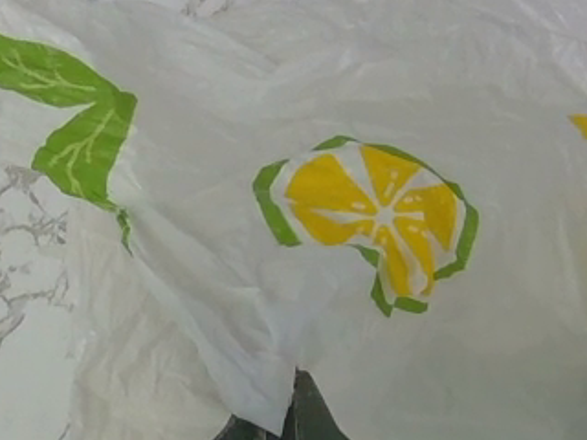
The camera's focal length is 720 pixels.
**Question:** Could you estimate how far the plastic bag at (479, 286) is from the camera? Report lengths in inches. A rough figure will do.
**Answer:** Roughly 12 inches

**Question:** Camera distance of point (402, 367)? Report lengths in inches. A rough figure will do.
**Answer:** Roughly 12 inches

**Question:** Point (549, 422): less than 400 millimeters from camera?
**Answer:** Yes

